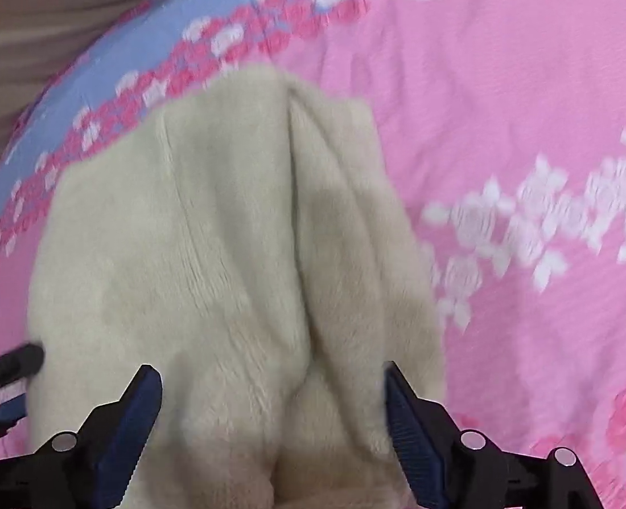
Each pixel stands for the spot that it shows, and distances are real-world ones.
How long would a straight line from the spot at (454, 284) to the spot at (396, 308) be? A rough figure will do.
7 centimetres
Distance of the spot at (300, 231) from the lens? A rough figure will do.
13 centimetres
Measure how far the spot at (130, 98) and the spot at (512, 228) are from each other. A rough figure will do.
40 centimetres
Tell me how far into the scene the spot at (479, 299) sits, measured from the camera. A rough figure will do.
17 centimetres
